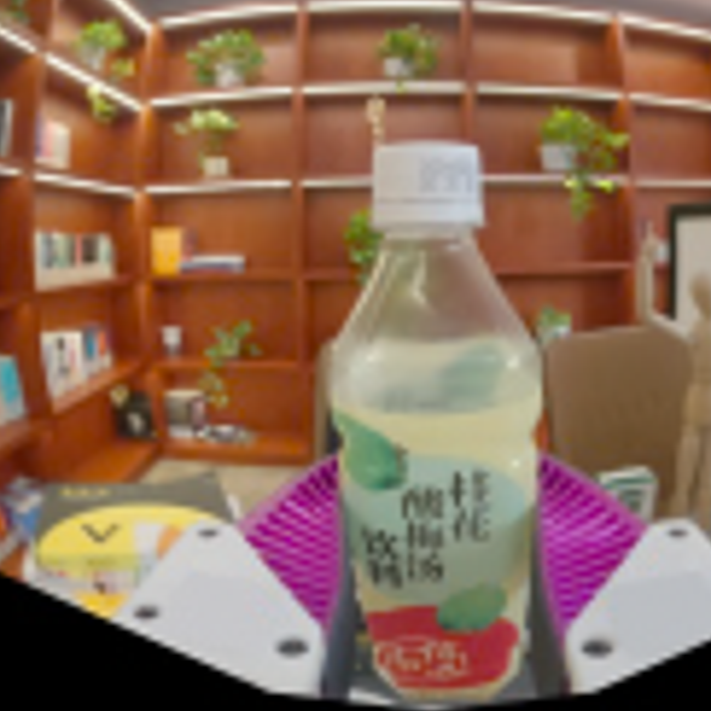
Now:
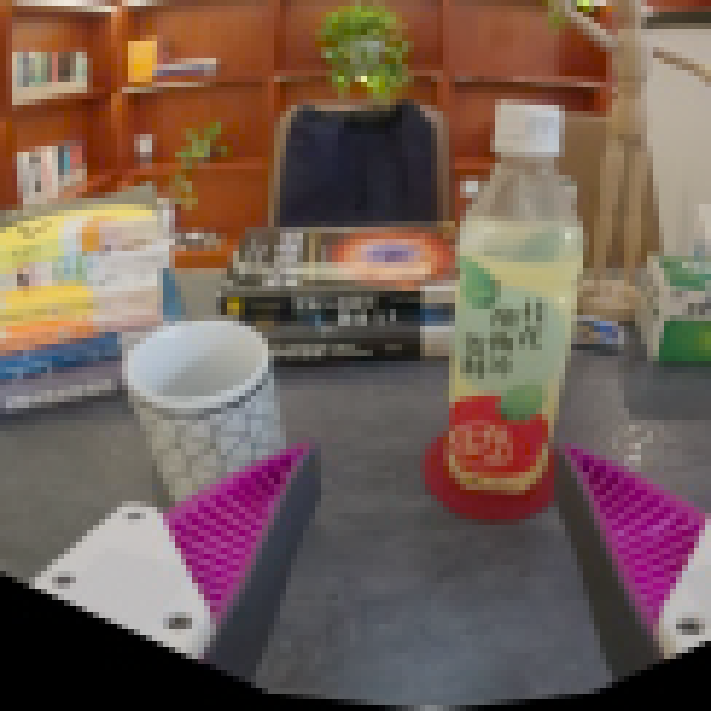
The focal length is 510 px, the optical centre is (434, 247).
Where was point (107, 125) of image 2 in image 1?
[133, 314]
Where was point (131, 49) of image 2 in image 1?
[155, 238]
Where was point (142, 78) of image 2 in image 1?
[167, 269]
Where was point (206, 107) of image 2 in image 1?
[234, 304]
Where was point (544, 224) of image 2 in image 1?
moved
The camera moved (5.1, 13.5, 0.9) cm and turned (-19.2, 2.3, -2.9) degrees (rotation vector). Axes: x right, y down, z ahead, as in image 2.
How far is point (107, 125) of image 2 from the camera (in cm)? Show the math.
Match in image 1: (133, 314)
Lens distortion: too large to triangulate
Depth ~ 218.0 cm
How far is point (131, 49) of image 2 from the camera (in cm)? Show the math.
Match in image 1: (155, 238)
Lens distortion: too large to triangulate
Depth ~ 202.7 cm
